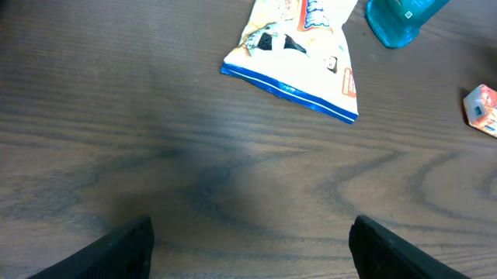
is the bottle left of the jaws
Nope

how far ahead along the gripper direction is the bottle
10.6 in

